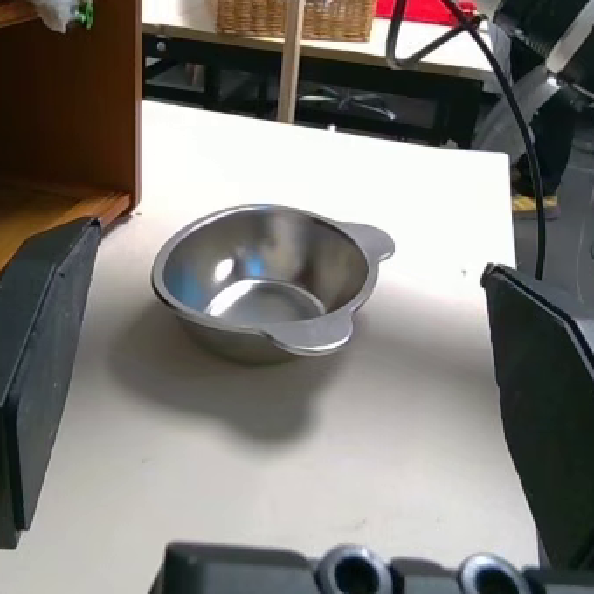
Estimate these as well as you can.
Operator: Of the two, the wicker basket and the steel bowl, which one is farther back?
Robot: The wicker basket, it's more distant.
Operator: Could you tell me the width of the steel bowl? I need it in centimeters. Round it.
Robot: About 11 cm across.
